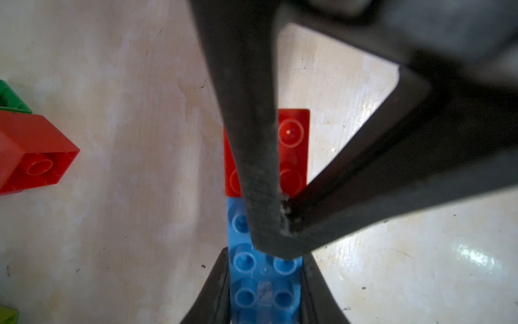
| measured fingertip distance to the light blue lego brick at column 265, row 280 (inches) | 0.8 |
